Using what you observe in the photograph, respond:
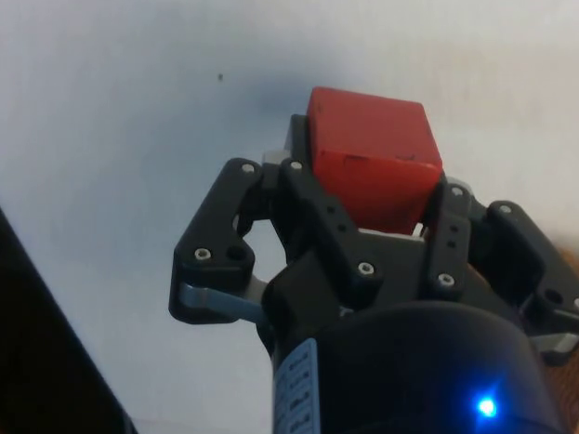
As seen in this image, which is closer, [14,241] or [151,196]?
[151,196]

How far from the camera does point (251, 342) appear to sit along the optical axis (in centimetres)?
49.7

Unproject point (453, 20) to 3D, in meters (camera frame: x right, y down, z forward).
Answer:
(0.084, -0.101, 0.294)

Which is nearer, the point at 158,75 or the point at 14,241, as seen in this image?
the point at 158,75

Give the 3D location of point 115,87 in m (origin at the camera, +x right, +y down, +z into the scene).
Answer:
(-0.098, -0.073, 0.325)

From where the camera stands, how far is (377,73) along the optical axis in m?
0.316

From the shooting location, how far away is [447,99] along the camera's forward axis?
0.326 metres

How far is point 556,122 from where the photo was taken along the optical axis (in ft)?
1.099

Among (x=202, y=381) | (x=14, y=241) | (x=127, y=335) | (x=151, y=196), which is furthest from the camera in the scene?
(x=202, y=381)

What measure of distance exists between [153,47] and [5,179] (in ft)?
0.481

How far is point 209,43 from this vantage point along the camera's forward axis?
305mm

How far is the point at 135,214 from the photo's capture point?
0.392 m

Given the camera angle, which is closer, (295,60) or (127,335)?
(295,60)

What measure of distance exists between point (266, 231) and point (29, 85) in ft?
0.570

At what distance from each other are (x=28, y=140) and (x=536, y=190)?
12.72 inches

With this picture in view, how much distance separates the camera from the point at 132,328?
0.484m

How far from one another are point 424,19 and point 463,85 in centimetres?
4.7

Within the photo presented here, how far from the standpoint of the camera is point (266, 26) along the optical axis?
29.8cm

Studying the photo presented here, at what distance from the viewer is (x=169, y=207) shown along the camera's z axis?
38.7 cm

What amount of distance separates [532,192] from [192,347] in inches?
12.11

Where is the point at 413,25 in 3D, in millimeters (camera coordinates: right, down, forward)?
(64, -99, 296)

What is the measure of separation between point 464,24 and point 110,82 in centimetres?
19.4

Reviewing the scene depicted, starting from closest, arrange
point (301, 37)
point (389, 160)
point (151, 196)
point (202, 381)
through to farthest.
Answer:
1. point (389, 160)
2. point (301, 37)
3. point (151, 196)
4. point (202, 381)
